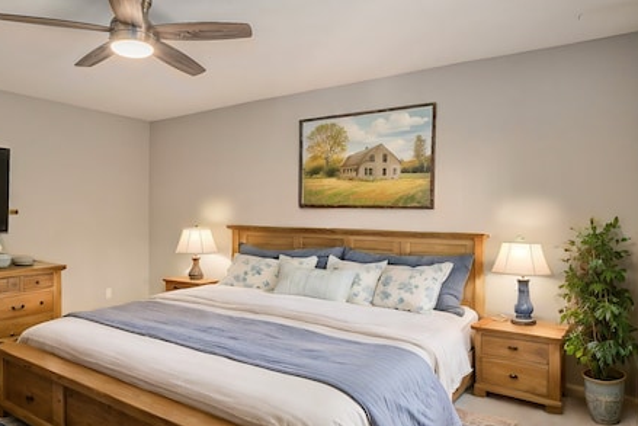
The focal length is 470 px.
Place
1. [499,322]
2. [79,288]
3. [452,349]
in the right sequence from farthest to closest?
[79,288] > [499,322] > [452,349]

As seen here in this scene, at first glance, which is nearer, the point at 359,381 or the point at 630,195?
the point at 359,381

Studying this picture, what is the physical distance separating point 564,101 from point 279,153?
2.61 metres

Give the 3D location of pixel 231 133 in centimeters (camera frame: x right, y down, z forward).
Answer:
(-101, -92, 528)

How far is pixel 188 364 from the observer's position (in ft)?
7.76

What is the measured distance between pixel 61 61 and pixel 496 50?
3418mm

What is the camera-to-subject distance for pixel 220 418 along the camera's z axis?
205 centimetres

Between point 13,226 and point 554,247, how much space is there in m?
4.89

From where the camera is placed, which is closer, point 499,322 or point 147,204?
point 499,322

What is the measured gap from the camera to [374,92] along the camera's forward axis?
439cm

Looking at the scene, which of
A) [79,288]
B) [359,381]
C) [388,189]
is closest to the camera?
[359,381]

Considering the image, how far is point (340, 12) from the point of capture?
9.37ft

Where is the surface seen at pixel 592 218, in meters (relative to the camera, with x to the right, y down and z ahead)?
(1.93, 0.04, 3.50)

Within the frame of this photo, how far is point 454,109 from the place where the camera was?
13.2 feet

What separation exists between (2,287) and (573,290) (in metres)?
4.54

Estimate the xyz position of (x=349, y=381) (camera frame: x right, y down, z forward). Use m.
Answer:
(0.13, 0.76, 2.15)

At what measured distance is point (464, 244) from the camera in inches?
155

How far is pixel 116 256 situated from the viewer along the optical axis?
5.57m

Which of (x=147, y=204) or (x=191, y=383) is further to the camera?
(x=147, y=204)

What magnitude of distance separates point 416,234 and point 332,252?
768mm

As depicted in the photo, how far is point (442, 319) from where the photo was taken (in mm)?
3394

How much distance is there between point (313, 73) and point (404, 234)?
1635mm

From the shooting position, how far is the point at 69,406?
2552 millimetres
